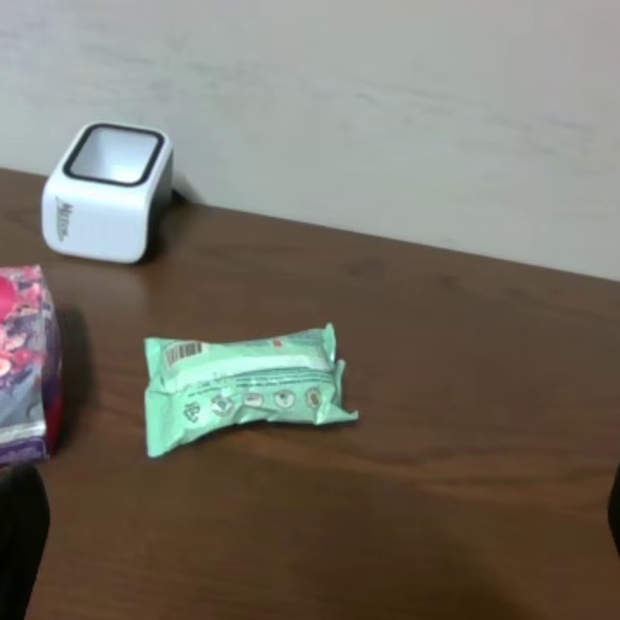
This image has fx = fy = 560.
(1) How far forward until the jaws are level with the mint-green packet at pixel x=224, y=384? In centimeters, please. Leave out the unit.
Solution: 20.1
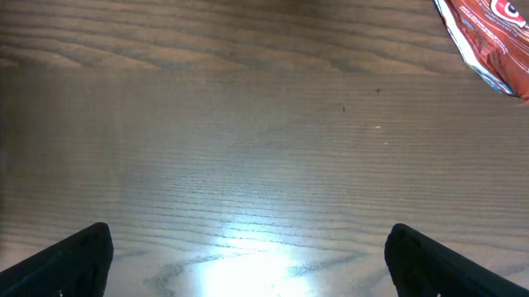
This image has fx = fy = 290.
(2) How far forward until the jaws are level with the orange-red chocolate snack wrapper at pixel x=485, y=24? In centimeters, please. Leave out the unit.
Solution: 22.1
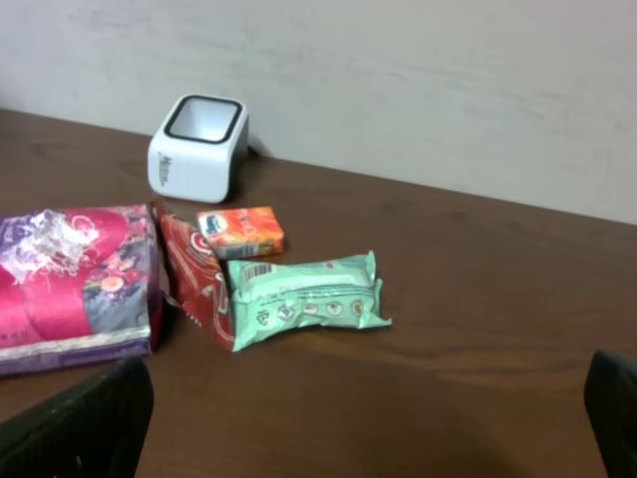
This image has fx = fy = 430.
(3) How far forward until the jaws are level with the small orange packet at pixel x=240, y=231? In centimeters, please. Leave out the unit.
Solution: 28.8
